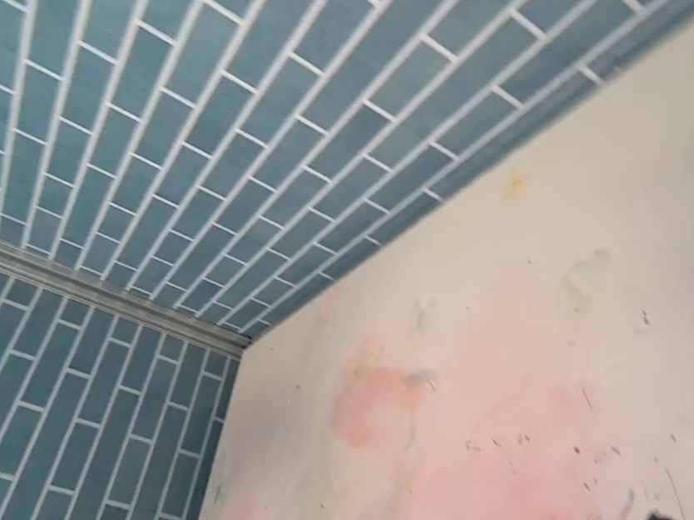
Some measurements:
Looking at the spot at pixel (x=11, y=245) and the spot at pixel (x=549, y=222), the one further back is the spot at pixel (x=11, y=245).
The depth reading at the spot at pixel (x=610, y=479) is 31 cm.
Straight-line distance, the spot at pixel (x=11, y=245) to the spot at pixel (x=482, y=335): 79 cm.
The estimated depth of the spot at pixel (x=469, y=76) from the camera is 49 cm.
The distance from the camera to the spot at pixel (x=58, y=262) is 94 cm.
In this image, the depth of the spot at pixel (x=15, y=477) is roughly 84 cm.
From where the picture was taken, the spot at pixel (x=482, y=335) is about 46 cm away.
